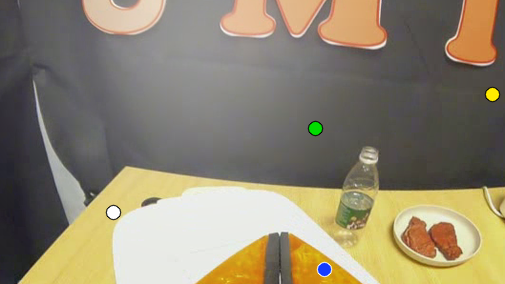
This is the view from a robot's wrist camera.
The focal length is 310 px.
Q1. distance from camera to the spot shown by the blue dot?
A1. Seen from the camera, the spot shown by the blue dot lies at a depth of 11.7 centimeters.

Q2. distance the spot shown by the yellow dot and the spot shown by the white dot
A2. The spot shown by the yellow dot and the spot shown by the white dot are 95.9 centimeters apart.

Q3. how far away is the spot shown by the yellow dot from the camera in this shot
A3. From where the picture was taken, the spot shown by the yellow dot is about 58.3 centimeters away.

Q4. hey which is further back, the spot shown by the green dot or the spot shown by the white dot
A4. Checking the spot shown by the green dot against the spot shown by the white dot, the farther from the camera turns out to be the spot shown by the green dot.

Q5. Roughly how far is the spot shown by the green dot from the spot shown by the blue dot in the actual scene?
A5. From the spot shown by the green dot to the spot shown by the blue dot it is 60.6 centimeters.

